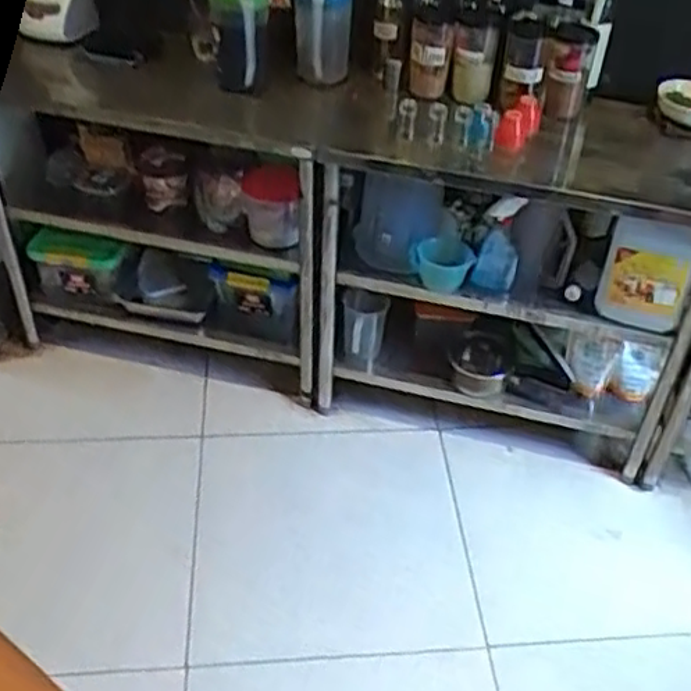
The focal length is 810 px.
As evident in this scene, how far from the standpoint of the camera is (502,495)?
1.925 m

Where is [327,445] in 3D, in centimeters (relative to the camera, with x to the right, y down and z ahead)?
(-4.5, 25.0, 204.3)

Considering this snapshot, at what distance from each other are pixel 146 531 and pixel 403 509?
60.1cm

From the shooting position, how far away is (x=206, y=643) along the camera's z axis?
1.704 m

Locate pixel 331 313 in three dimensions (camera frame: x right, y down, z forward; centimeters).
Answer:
(-3.2, -7.3, 186.5)

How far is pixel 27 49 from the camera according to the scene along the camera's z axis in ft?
5.963

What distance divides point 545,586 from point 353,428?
0.590 meters

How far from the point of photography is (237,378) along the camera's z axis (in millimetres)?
2089

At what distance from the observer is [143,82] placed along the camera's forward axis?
67.80 inches

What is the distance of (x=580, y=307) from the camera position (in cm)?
177.2

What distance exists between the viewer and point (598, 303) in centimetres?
169.4

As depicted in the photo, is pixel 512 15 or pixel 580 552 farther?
pixel 580 552

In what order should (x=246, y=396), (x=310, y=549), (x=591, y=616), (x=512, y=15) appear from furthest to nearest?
(x=246, y=396) → (x=310, y=549) → (x=591, y=616) → (x=512, y=15)

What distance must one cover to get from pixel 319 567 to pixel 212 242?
30.62 inches

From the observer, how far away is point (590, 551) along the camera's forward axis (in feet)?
5.964

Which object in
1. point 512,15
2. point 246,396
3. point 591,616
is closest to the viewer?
point 512,15

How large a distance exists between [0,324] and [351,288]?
890 mm

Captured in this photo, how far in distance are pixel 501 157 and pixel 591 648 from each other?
3.270ft

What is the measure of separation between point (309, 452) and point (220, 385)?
1.002ft

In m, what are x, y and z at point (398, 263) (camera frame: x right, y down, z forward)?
(0.113, -0.175, 1.738)

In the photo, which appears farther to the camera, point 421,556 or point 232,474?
point 232,474

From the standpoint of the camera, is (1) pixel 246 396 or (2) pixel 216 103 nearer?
(2) pixel 216 103

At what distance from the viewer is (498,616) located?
5.625 ft
